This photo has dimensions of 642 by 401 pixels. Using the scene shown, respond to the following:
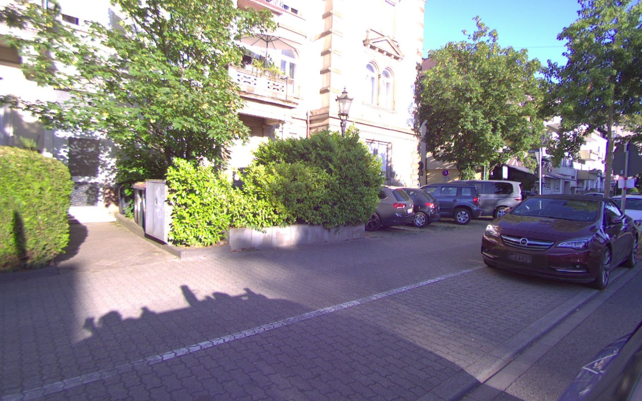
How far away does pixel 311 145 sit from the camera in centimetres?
915

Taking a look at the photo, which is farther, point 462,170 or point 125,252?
point 462,170

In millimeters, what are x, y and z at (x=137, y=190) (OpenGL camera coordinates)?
(-4595, 248, -8688)

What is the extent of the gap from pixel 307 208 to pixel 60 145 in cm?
764

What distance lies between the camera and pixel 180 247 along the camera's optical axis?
6.52 m

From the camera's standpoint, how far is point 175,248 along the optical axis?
646 centimetres

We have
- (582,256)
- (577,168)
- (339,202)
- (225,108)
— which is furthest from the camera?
(577,168)

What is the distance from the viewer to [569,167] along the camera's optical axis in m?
41.5

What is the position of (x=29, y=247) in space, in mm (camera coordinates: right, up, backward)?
(-3979, -622, -4714)

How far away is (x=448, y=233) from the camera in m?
11.1

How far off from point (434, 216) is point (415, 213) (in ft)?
5.09

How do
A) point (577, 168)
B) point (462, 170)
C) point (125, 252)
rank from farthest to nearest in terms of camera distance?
point (577, 168), point (462, 170), point (125, 252)

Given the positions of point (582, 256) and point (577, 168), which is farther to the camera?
point (577, 168)

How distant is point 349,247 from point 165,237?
3879 mm

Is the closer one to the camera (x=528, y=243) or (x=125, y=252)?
(x=528, y=243)

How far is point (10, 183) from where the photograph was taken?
14.5 ft

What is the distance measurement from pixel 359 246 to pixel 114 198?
7736 mm

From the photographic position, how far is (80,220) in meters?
9.89

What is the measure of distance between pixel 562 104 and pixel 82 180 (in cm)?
1433

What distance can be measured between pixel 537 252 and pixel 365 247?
344 centimetres

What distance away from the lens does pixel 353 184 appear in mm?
8849

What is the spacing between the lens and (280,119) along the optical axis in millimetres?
14664

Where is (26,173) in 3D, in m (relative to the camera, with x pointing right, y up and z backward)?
(-3.88, 0.34, -4.52)
